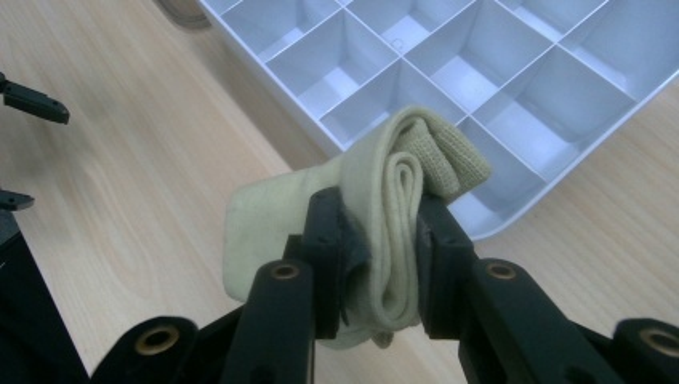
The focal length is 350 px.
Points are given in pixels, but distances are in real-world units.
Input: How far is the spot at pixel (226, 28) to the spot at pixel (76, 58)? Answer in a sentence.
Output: The distance is about 216 millimetres.
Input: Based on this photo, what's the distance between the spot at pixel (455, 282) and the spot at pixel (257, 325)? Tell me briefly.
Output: Estimated: 41 millimetres.
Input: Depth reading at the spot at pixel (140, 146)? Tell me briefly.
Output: Somewhere near 303 millimetres.
